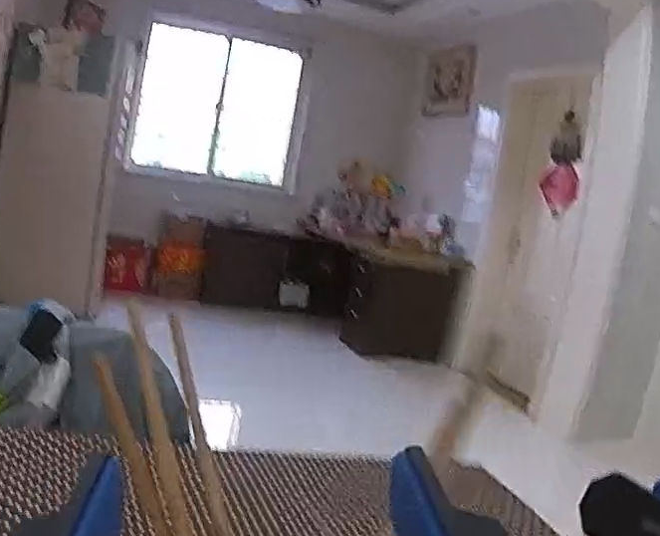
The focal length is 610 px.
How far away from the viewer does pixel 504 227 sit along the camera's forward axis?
152.30 inches

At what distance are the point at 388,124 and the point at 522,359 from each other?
2480 millimetres

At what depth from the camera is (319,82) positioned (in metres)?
4.974

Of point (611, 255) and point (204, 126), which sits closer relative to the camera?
point (611, 255)

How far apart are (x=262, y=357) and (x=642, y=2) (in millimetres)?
2955

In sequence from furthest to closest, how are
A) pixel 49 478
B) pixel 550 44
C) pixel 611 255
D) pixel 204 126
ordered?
pixel 204 126
pixel 550 44
pixel 611 255
pixel 49 478

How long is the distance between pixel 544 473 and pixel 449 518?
2731 millimetres

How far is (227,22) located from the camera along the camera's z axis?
466.8 cm

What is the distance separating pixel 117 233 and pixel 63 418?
166.45 inches

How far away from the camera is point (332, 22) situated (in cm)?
493.2

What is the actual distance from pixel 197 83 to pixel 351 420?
313.6 cm

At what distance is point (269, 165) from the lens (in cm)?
501.4

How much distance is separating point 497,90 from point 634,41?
1273 millimetres

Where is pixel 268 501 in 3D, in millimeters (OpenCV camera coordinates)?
(-52, 209, 519)

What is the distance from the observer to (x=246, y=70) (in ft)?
15.802

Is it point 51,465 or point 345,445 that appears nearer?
point 51,465

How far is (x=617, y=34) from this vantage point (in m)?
2.946

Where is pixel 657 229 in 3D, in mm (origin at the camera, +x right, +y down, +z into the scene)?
(1765, -227, 2957)

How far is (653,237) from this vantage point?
295.4 cm

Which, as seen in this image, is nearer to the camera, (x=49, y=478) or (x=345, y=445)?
(x=49, y=478)

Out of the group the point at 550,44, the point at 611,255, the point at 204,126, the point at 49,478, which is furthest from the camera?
the point at 204,126

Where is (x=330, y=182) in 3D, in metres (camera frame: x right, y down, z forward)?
(0.015, -0.715, 5.133)

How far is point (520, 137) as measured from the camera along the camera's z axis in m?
3.814
